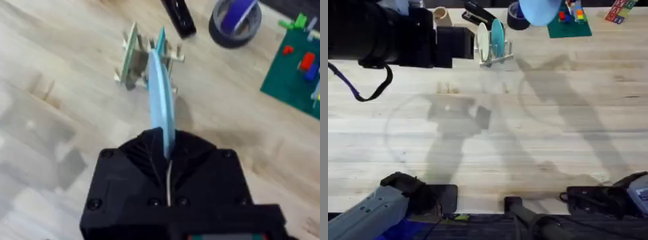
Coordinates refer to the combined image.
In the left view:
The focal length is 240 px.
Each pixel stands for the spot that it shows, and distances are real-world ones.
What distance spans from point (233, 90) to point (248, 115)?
59 millimetres

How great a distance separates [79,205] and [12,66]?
315mm

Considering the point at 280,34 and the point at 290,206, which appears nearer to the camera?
the point at 290,206

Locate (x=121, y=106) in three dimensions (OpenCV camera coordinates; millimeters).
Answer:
(-77, -26, 494)

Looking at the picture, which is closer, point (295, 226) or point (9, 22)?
point (295, 226)

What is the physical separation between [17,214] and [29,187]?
0.055m

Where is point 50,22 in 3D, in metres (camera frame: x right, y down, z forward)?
(-0.230, -0.205, 0.513)

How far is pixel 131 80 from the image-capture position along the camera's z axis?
482mm

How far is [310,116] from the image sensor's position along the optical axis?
48.4cm

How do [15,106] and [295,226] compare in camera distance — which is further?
[15,106]

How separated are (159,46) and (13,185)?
1.283 ft

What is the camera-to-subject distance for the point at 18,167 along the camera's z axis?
48.8 cm

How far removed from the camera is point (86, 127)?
0.492 meters

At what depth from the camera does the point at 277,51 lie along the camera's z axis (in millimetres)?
496

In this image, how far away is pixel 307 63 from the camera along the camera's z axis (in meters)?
0.469

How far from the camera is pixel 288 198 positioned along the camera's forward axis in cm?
47.1

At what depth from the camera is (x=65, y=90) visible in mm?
500
